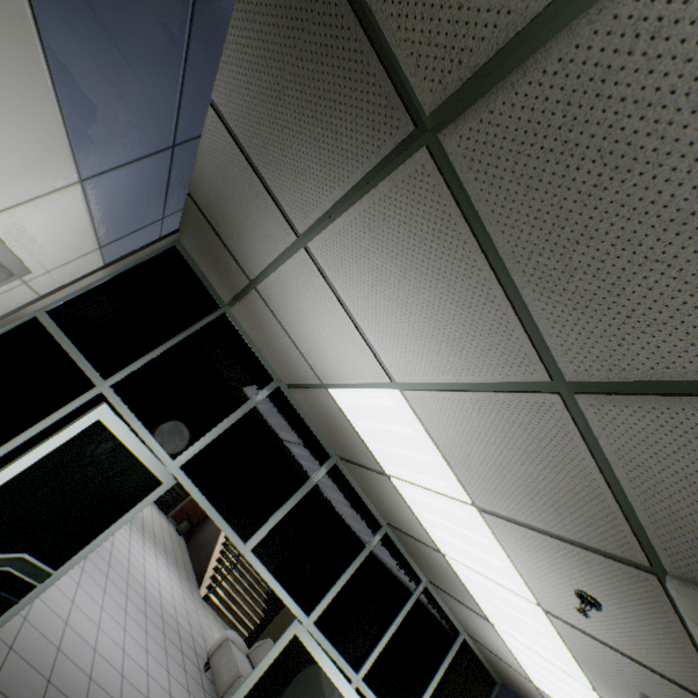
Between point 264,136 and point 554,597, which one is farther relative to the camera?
point 554,597

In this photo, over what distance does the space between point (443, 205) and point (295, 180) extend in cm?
81

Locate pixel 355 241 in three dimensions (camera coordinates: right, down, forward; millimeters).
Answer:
(28, -491, 1689)

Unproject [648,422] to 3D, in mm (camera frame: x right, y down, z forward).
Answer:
(962, 236, 1204)

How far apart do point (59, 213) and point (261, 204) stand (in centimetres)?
104

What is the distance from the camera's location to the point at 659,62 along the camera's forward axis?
72 cm

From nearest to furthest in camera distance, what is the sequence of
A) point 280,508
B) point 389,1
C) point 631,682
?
point 389,1
point 631,682
point 280,508

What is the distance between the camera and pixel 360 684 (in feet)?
13.2

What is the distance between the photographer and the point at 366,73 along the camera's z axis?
1156mm

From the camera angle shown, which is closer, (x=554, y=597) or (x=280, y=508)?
(x=554, y=597)

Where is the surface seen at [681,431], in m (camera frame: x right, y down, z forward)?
(1.01, 0.25, 1.15)

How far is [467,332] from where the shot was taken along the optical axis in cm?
153

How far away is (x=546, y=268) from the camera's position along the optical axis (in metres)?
1.13

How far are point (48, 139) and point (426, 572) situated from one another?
501cm

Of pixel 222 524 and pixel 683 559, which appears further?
pixel 222 524

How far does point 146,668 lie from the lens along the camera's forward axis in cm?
529

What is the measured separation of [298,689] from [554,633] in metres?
2.36

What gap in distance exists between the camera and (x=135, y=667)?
5.06m

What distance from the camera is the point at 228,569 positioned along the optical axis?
440 inches

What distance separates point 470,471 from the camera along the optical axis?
2.22 m

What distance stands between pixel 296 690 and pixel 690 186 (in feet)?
15.1

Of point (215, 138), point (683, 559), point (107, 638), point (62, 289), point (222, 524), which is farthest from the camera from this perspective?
point (107, 638)

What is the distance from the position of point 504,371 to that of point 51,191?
220 cm
